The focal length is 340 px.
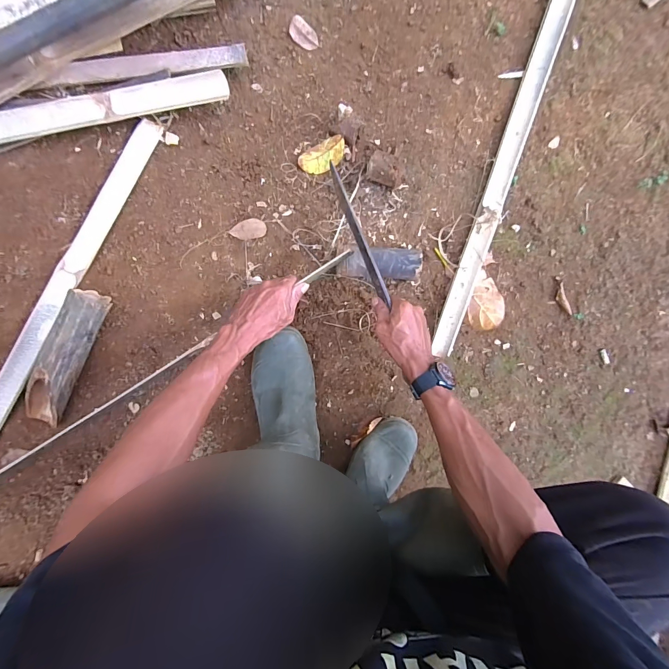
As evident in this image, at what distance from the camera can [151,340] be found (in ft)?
1.824

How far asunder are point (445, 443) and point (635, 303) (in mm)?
509

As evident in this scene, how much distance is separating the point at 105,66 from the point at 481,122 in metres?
0.592

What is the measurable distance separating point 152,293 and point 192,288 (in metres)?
0.065

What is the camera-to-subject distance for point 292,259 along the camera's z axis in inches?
22.76

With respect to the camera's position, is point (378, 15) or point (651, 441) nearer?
point (378, 15)

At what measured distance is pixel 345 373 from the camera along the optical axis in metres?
0.608

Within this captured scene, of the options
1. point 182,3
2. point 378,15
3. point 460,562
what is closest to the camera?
point 460,562

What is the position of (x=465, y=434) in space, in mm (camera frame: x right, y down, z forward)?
(152, 115, 391)

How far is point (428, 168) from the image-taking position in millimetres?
584

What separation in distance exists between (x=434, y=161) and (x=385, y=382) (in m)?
0.394

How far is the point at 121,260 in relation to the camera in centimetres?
53.9

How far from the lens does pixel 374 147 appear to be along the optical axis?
0.574 meters

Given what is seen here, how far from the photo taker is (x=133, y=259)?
540mm

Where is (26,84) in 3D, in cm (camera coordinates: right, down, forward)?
(-43.9, -35.6, 48.2)

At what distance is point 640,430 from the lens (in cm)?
67.1

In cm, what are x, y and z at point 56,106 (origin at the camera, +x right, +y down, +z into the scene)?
(-38.6, -31.5, 47.0)

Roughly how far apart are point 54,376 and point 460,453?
56.4 centimetres

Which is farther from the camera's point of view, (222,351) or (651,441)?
(651,441)

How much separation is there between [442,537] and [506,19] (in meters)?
0.812

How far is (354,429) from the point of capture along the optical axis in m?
0.616

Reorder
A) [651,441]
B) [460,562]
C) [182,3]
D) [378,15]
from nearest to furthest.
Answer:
[460,562]
[182,3]
[378,15]
[651,441]
